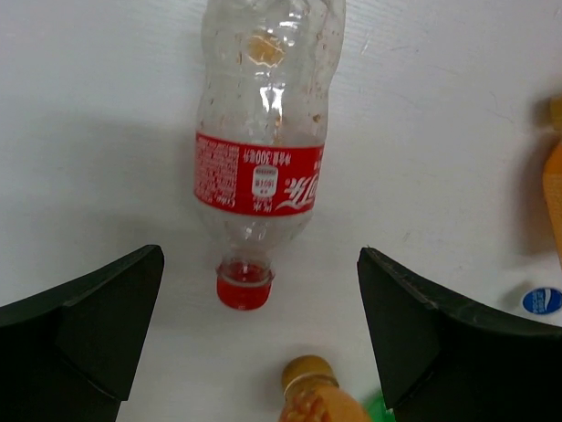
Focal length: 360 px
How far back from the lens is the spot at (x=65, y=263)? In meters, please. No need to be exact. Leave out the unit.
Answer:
0.21
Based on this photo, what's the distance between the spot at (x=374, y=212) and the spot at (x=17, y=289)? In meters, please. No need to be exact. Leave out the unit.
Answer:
0.22
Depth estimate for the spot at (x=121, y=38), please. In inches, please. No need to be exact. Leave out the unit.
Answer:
7
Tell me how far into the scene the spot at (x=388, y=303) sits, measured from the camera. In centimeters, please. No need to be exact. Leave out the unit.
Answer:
11
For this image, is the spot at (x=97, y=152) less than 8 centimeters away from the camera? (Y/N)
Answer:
N.
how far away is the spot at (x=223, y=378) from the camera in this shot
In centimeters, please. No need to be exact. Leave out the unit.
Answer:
26
